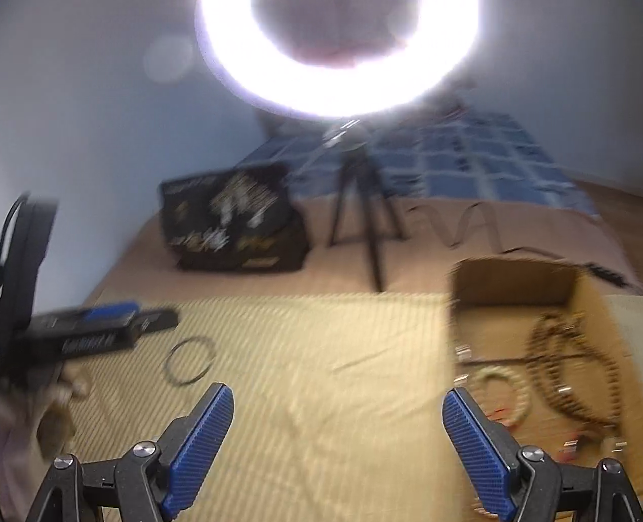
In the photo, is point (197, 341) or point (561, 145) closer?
point (197, 341)

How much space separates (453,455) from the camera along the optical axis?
0.20m

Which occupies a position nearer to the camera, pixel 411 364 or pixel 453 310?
pixel 411 364

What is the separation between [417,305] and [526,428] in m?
0.18

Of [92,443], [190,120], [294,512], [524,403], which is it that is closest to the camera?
[294,512]

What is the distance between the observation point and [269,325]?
360 millimetres

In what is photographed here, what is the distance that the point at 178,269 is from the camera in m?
0.50

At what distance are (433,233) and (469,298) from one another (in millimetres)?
164

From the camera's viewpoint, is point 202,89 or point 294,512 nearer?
point 294,512

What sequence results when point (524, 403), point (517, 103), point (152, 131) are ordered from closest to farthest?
point (524, 403)
point (152, 131)
point (517, 103)

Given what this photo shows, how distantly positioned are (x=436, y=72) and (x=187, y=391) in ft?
1.42

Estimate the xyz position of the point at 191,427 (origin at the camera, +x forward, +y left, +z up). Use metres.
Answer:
(0.080, 0.041, -0.050)

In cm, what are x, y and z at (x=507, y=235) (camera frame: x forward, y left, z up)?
(42.2, -28.7, 4.8)

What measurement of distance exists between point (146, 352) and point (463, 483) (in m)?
0.40

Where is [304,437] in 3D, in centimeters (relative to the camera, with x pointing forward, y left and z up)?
(24.2, 1.7, -15.4)

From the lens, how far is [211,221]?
43.9 centimetres

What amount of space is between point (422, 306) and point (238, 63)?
33.3cm

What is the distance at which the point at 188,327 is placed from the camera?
1.256ft

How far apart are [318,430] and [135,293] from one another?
406mm

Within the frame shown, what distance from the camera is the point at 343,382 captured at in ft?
0.93

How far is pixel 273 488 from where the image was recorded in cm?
20.7

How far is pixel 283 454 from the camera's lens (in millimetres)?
231

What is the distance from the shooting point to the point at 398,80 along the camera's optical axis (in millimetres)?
272
